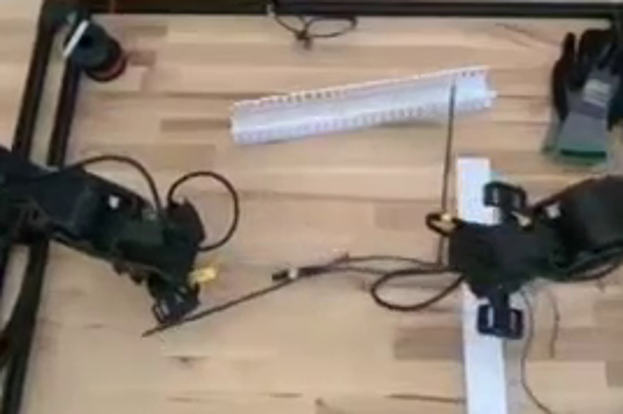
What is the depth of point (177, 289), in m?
0.91
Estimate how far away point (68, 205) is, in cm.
78.6
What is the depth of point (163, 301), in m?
0.91
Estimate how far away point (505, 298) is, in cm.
85.6
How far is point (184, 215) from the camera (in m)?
0.94
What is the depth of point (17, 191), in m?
0.76
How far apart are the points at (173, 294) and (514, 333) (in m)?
0.41
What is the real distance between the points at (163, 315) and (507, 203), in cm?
43.8
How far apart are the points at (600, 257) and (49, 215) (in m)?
0.56
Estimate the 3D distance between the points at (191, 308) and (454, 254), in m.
0.33
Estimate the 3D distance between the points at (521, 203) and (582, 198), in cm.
17.6
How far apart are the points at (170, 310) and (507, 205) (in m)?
0.43
